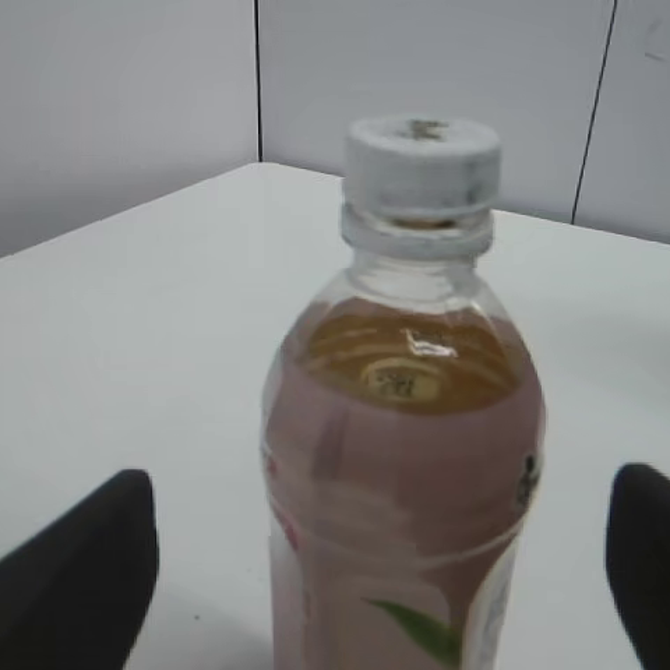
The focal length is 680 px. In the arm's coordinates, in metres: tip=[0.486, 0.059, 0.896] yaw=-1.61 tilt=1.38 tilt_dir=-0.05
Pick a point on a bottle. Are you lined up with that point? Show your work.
Bottle: at (404, 462)
Where the gripper would land, going straight down: (374, 627)
Error right in the picture ~ 0.004 m
Error up in the picture ~ 0.009 m
Picture right, in the arm's axes = (cos(yaw), sin(yaw)) = (cos(-1.61), sin(-1.61)) = (-0.039, -0.999)
Picture up, in the arm's axes = (-sin(yaw), cos(yaw)) = (0.999, -0.039)
Move = error right * picture right + error up * picture up = 0.004 * (-0.039, -0.999) + 0.009 * (0.999, -0.039) = (0.009, -0.004) m
New position = tip + move = (0.486, 0.059) + (0.009, -0.004) = (0.495, 0.055) m
Distance to move = sqrt(0.009**2 + (-0.004)**2) = 0.010 m
Lined up (within 0.02 m)? 0.010 < 0.02, so yes
